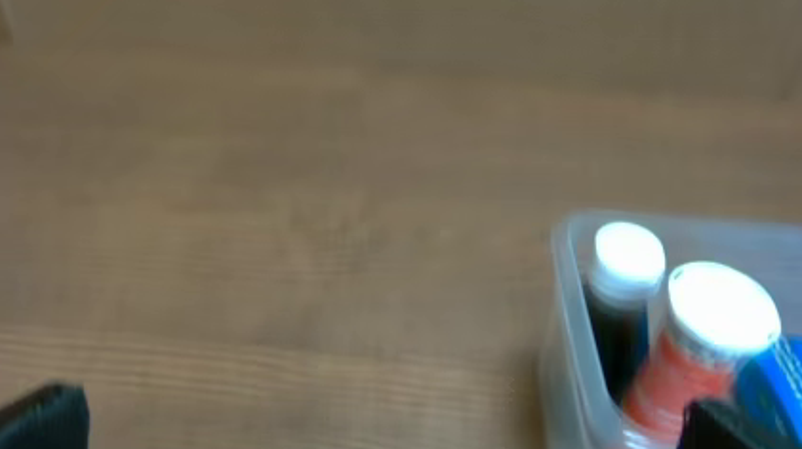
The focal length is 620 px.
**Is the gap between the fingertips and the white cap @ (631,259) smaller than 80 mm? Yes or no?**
No.

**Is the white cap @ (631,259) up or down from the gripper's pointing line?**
Down.

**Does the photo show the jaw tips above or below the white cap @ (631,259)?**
Below.

